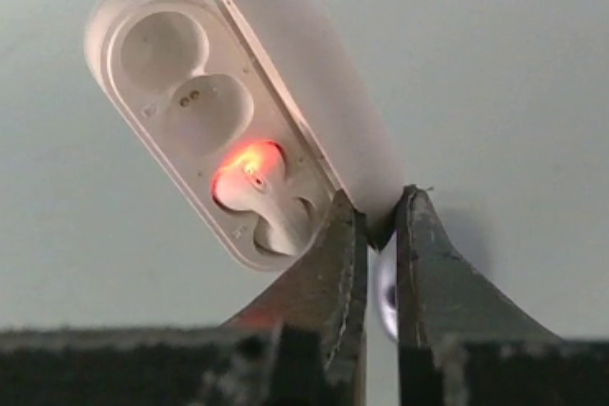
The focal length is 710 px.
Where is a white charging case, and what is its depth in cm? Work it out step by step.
Position in the image: (224, 73)
Edge pixels: (170, 176), (342, 45)
Size in pixels = sqrt((342 - 170)^2 + (176 - 45)^2) = 216 px
True size: about 4.0 cm
Distance from the camera = focal length * true size / size in pixels = 710 * 4.0 / 216 = 13.1 cm
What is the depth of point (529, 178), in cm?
41.5
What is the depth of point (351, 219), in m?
0.121
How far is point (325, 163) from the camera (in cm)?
12.7
